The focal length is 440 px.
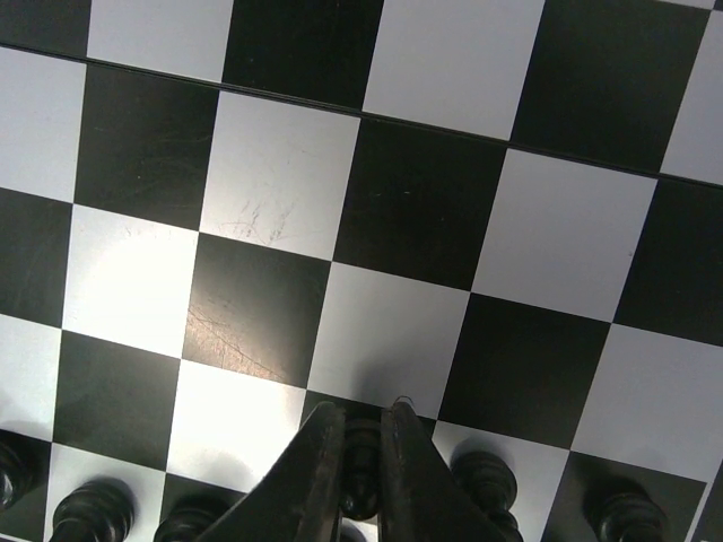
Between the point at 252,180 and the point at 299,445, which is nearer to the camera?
the point at 299,445

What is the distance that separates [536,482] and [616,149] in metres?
0.08

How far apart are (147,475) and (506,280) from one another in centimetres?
10.2

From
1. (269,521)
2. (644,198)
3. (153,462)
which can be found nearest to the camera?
(269,521)

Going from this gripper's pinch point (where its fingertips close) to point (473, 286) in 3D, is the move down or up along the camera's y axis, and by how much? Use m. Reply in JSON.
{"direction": "up", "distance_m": 0.030}

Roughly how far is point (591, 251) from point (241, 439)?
3.65 inches

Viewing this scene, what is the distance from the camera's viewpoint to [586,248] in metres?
0.09

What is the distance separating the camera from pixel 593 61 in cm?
8.8

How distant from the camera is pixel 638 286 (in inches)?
3.72

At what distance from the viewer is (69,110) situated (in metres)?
0.10

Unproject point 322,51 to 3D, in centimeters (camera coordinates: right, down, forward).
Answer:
(-0.8, -4.6, 9.3)

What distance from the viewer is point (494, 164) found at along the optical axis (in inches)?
3.67

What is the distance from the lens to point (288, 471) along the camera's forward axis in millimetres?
64

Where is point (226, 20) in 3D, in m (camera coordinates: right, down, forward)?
(-0.029, -0.053, 0.093)

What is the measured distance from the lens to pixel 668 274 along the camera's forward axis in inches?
3.69

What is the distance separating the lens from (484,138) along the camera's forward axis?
9.2 cm

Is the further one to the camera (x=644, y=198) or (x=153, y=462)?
(x=153, y=462)

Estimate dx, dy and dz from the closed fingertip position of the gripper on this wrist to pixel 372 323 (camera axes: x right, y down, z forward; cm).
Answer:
(0.1, -2.2, 0.6)

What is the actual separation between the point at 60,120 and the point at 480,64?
9.4cm

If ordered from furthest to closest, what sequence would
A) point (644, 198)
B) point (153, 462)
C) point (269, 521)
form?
point (153, 462)
point (644, 198)
point (269, 521)

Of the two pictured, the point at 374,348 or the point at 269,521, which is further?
the point at 374,348

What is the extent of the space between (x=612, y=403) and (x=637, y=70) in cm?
7.1

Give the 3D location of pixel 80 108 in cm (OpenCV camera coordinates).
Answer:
(-6.4, -3.7, 10.0)

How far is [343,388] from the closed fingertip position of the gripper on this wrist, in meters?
0.01

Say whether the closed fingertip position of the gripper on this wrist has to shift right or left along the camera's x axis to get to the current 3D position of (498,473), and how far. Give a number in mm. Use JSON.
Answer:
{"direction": "right", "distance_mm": 30}

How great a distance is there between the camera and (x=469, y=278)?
0.320ft

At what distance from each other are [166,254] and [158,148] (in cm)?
2.4
